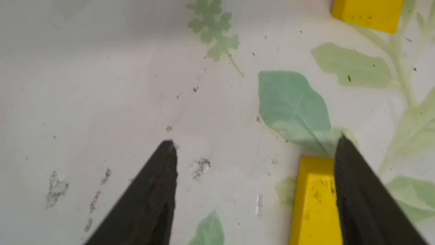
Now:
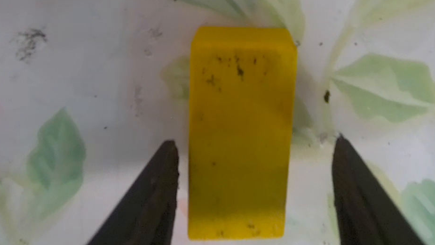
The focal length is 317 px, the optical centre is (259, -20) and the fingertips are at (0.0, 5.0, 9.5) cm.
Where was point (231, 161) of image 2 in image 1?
out of view
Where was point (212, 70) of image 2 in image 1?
[316, 188]
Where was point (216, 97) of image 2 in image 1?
[317, 204]
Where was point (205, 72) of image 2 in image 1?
[313, 189]
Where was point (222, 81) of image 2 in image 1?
[322, 195]
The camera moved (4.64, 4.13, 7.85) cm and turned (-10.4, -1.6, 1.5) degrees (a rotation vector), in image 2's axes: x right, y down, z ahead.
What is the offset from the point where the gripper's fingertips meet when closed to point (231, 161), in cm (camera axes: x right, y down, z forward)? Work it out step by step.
In image 1: out of view, so can't triangulate
Estimated depth ≈ 8.6 cm
Right of the camera ≈ -0.7 cm
Down from the camera ≈ 4.6 cm
From the fingertips = (right, down, depth) - fingertips = (-0.7, 4.6, 8.6) - (0.0, 5.0, 9.5) = (-0.7, -0.4, -0.9) cm
Between the fingers? yes
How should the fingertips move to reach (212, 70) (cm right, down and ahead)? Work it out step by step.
In image 1: (316, 188)
Lens distortion: small
With the camera's turn undone = (316, 188) rotated by (10.4, 1.6, -1.5) degrees = (324, 113)
Parallax in x = 324 - 212 = 112 px
Pixels from centre = 324 - 259 = 65 px
Depth = (focal length · move right - pixels from centre · move ahead) / parallax = (317 · 4.64 - 65 · 7.85) / 112 = (1470.88 - 510.25) / 112 = 960.63 / 112 = 8.6 cm
Right of the camera = (x - centre x) · depth / focal length = (212 - 259) · 8.6 / 317 = -1.3 cm
Down from the camera = (y - centre y) · depth / focal length = (70 - (-20)) · 8.6 / 317 = 2.4 cm
From the fingertips = (right, down, depth) - fingertips = (-1.3, 2.4, 8.6) - (0.0, 5.0, 9.5) = (-1.3, -2.6, -0.9) cm
Between the fingers? no
